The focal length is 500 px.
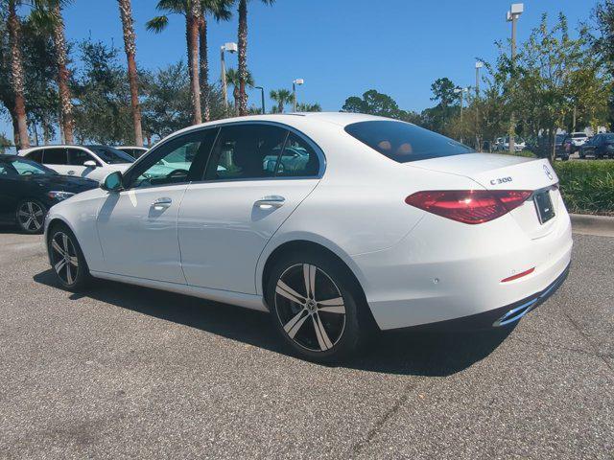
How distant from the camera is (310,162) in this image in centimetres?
340

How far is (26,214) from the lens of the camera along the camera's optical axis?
904 centimetres

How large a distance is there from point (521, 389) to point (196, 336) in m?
2.35

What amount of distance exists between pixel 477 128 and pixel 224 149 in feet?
90.9

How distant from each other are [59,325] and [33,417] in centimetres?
160

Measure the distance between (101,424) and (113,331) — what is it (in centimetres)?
146

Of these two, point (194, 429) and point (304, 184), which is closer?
point (194, 429)

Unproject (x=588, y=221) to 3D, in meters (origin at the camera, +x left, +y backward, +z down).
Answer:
(-4.22, -7.56, -0.12)

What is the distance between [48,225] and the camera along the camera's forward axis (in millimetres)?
5355

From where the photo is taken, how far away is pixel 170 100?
32.8 metres

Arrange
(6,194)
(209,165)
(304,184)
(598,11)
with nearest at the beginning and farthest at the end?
(304,184)
(209,165)
(6,194)
(598,11)

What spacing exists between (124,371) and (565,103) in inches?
396

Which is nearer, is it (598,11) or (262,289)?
(262,289)

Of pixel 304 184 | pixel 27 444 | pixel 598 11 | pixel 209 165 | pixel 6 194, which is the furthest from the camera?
pixel 598 11

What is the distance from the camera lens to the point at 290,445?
8.25ft

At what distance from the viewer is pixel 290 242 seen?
10.8 feet

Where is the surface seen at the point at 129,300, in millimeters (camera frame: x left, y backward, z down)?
(1753, -5000, 698)

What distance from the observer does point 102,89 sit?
79.8 ft

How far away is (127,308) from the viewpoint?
475 cm

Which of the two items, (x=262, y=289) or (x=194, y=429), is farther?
(x=262, y=289)

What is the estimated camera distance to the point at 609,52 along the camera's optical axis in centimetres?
1506

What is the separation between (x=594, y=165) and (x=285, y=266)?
7813 mm

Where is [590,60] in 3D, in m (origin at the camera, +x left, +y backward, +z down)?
(-5.67, -10.10, -3.39)
